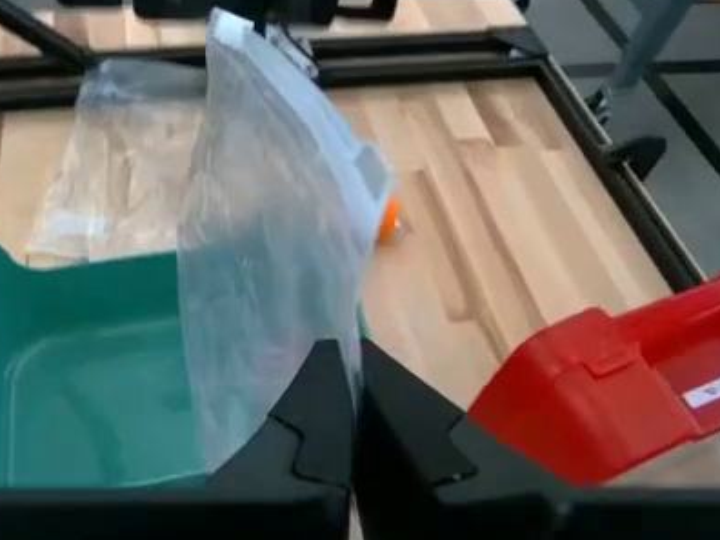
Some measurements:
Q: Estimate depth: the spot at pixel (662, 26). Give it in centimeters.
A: 162.5 centimeters
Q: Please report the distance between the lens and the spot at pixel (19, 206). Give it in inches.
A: 20.6 inches
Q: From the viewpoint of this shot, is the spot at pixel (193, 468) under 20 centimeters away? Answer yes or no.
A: No
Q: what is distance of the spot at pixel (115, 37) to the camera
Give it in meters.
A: 0.676 meters
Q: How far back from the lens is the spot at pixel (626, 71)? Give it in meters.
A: 1.771 meters
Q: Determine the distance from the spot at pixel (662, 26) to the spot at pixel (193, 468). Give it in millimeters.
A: 1696 millimeters
